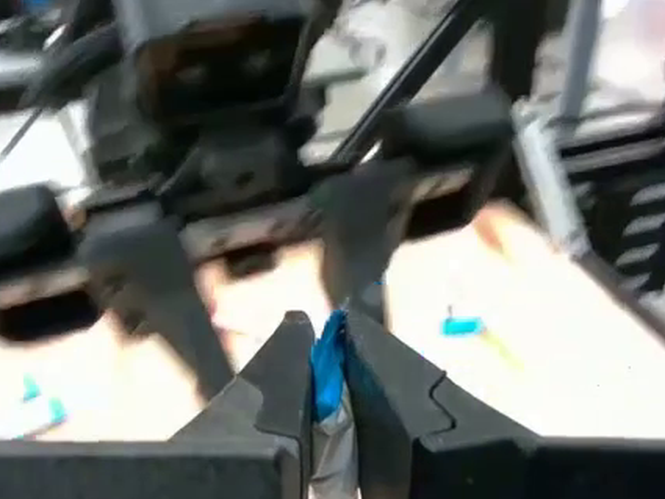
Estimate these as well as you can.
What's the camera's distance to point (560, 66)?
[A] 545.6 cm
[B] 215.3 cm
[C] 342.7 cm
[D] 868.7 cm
B
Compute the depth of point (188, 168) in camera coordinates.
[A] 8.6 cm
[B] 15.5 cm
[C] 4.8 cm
B
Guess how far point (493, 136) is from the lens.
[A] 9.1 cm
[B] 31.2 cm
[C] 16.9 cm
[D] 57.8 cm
C
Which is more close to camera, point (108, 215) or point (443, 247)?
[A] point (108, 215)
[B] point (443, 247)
A
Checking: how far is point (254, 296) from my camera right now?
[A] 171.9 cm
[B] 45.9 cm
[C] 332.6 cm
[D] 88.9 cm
B
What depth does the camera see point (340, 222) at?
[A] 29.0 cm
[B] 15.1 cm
B
